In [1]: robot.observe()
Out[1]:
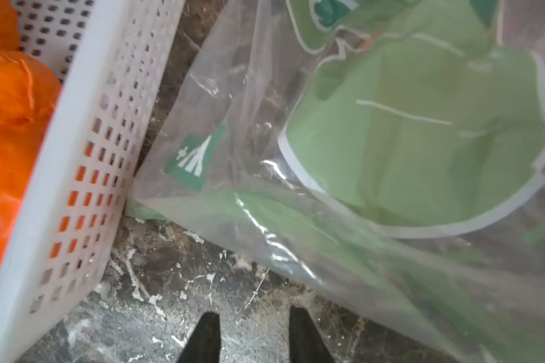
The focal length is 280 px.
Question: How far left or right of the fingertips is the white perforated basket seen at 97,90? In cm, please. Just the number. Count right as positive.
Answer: -6.0

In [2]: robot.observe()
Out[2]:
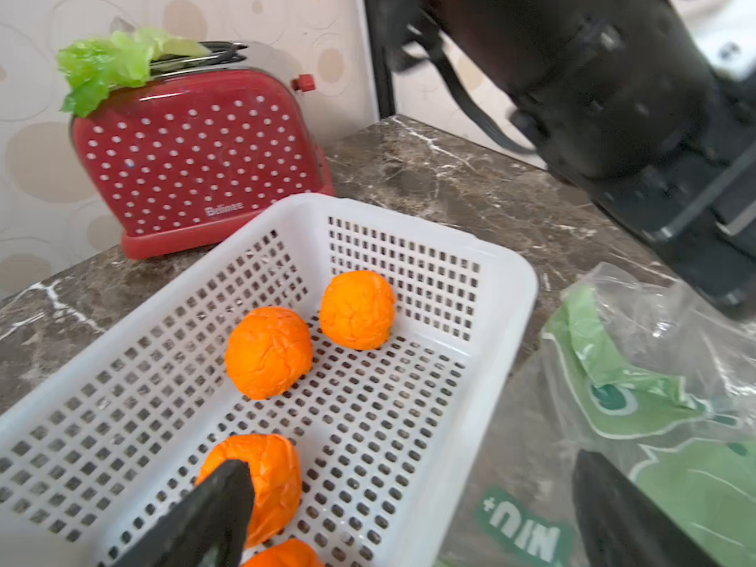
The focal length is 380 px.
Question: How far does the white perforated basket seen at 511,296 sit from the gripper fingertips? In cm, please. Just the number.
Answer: 21.8

